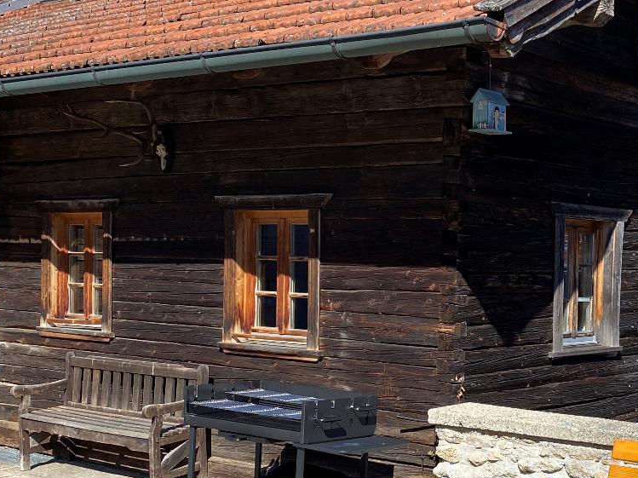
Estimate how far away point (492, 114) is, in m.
7.273
